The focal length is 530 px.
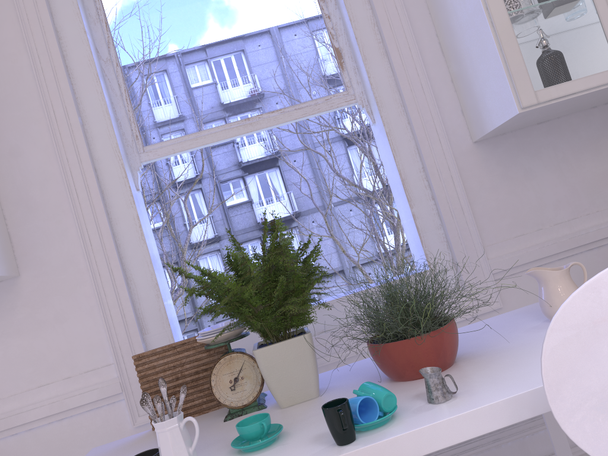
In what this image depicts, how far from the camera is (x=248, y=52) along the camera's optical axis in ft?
7.27

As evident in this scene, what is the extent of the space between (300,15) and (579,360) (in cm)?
186

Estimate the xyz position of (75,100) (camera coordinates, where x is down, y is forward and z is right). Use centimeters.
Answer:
(-49, 203, -88)

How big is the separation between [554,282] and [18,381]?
1.82 m

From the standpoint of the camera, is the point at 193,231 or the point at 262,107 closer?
the point at 262,107

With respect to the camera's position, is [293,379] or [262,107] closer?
[293,379]

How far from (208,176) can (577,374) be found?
4.80m

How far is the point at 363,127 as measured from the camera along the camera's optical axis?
12.8ft

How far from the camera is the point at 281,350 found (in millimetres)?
1391

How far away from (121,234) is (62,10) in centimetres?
91

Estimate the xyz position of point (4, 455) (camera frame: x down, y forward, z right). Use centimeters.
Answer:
(81, 187, -107)

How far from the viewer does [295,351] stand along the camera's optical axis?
139 centimetres

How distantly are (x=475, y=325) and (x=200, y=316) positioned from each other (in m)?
0.89

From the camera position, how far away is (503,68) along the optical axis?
1.73 metres

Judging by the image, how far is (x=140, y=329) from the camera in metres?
1.98

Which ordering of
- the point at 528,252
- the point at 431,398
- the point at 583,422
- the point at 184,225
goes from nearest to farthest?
the point at 583,422 < the point at 431,398 < the point at 528,252 < the point at 184,225

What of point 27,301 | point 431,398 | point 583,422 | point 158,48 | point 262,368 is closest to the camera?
point 583,422

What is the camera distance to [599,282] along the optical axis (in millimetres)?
829

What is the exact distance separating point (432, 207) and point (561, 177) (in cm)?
53

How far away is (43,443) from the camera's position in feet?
6.19

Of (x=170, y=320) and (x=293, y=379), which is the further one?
(x=170, y=320)

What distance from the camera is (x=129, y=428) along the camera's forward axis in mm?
1911

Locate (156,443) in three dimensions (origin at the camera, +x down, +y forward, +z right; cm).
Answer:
(59, 145, -41)
